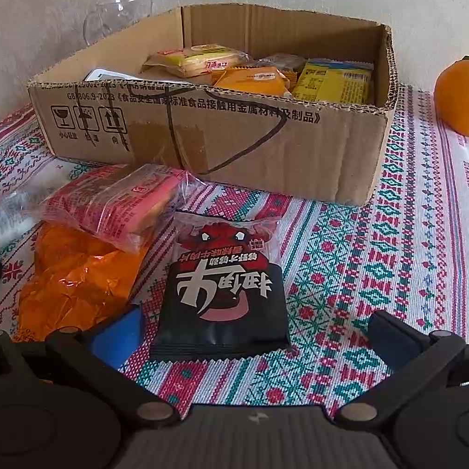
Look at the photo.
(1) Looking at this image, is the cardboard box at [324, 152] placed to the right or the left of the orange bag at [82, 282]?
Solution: right
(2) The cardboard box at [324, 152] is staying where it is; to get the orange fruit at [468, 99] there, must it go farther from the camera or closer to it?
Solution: closer
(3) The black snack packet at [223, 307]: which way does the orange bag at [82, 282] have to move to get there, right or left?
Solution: right
